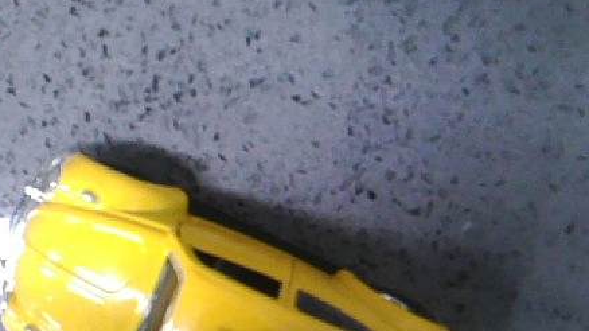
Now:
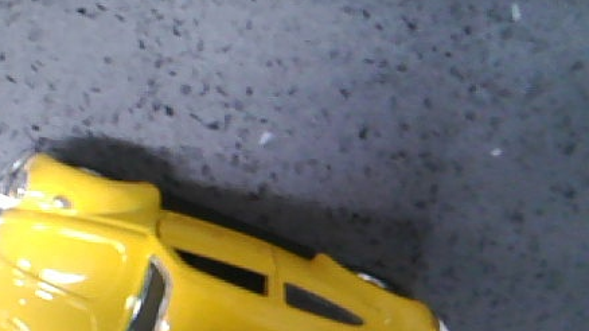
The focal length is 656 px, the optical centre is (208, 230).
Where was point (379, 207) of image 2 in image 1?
[583, 305]
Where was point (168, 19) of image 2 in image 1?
[381, 109]
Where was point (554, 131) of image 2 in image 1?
out of view
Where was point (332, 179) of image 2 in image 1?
[535, 273]
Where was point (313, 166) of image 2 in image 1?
[516, 258]
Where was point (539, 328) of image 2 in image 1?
out of view
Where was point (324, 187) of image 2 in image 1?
[526, 281]
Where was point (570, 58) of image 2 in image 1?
out of view
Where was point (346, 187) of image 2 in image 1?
[549, 282]
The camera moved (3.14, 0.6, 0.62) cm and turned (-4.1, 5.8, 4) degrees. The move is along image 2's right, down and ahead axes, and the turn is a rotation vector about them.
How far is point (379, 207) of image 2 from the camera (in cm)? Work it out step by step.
Match in image 1: (583, 305)
Lens distortion: small
With the camera's turn undone = (583, 305) rotated by (4.1, -5.8, -4) degrees = (501, 233)
Shift in x = 501 − 379 = 122 px
Pixels from centre = 501 − 208 = 293 px
Depth = (focal length × move right − pixels from centre × move ahead) / shift = (656 × 3.14 − 293 × 0.62) / 122 = (2059.84 − 181.66) / 122 = 1878.18 / 122 = 15.4 cm
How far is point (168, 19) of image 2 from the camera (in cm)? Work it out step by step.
Match in image 1: (381, 109)
Lens distortion: small
With the camera's turn undone = (381, 109) rotated by (4.1, -5.8, -4) degrees = (303, 53)
Shift in x = 303 − 168 = 135 px
Pixels from centre = 303 − 208 = 95 px
Depth = (focal length × move right − pixels from centre × move ahead) / shift = (656 × 3.14 − 95 × 0.62) / 135 = (2059.84 − 58.9) / 135 = 2000.94 / 135 = 14.8 cm
